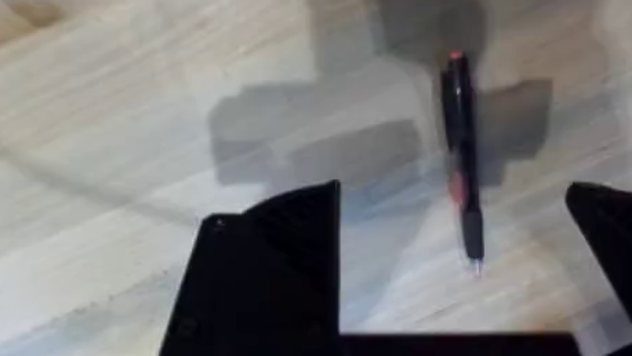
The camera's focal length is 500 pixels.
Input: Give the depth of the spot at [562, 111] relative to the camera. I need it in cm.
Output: 28.7 cm
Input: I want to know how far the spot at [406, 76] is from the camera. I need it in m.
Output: 0.263 m
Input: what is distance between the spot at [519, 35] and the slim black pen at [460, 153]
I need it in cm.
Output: 7.2 cm
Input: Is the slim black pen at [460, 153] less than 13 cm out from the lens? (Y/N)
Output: N
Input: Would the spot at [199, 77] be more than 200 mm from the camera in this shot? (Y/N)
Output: Y
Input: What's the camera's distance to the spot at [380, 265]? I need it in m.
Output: 0.310 m
